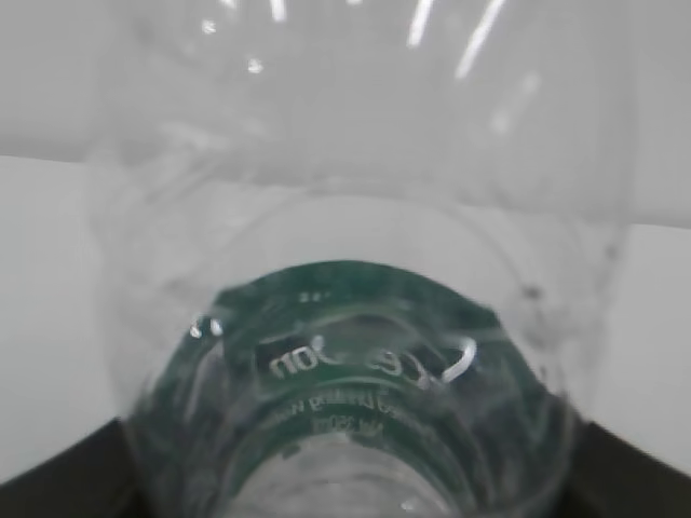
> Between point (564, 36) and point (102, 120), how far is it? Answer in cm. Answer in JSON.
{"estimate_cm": 29.7}
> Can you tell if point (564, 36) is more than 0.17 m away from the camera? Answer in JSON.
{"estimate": true}
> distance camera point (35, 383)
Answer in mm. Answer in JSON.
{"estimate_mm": 195}
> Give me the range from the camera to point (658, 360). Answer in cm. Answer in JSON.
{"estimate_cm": 21.9}
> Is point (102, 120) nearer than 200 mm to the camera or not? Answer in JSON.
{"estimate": false}
